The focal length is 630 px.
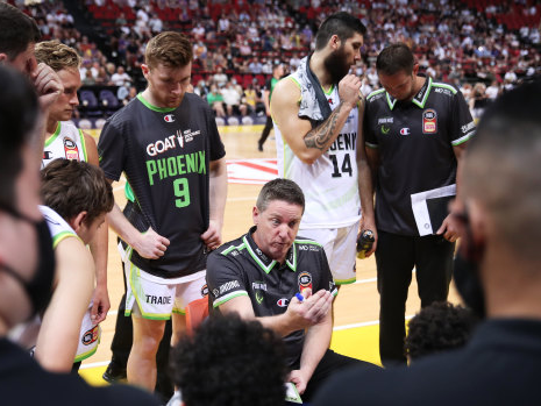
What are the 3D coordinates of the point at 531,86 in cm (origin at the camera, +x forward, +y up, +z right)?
(100, 18, 41)

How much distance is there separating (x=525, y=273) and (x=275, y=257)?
2.38m

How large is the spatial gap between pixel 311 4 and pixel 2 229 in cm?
3084

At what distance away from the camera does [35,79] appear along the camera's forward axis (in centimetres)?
243

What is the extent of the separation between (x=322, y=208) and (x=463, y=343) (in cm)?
231

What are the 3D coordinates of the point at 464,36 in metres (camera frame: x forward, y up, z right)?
(30.50, 8.03, 9.37)

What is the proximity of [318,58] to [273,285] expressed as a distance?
154cm

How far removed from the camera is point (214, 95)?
20.5 meters

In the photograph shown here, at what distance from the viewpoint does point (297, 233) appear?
12.1 feet

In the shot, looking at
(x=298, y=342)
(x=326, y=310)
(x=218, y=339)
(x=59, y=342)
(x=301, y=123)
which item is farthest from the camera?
(x=301, y=123)

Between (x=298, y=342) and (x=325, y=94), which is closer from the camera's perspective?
(x=298, y=342)

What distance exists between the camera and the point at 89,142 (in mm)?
3406

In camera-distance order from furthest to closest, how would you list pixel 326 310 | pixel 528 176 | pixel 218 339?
pixel 326 310, pixel 218 339, pixel 528 176

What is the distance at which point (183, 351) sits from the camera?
1407mm

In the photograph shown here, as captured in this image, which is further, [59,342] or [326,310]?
[326,310]

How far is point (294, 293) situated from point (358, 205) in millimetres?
1051

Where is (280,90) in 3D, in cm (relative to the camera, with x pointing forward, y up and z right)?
(386, 70, 6)

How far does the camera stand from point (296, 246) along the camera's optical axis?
3.38 m

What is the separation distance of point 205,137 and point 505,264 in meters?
2.97

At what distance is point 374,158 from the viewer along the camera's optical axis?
409 cm

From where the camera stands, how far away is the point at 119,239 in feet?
12.6

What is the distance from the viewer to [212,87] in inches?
813
